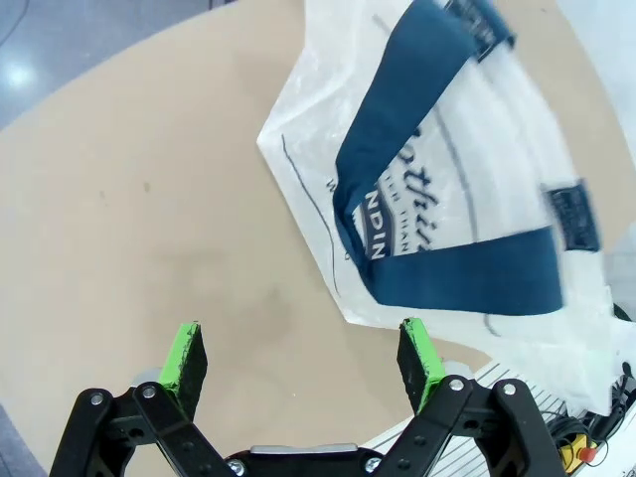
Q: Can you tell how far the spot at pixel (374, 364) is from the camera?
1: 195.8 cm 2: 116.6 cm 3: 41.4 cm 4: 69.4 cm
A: 3
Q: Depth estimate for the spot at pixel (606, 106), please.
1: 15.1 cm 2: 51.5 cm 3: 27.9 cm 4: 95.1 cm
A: 2
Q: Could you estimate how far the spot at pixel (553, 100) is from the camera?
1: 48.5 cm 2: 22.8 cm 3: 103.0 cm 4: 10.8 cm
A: 1
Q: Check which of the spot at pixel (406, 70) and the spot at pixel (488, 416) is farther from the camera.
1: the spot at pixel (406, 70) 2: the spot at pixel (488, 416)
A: 1
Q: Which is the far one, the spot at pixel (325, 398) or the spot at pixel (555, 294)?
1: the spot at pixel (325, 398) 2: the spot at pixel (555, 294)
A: 1
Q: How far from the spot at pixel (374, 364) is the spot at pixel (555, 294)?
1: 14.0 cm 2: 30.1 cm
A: 2
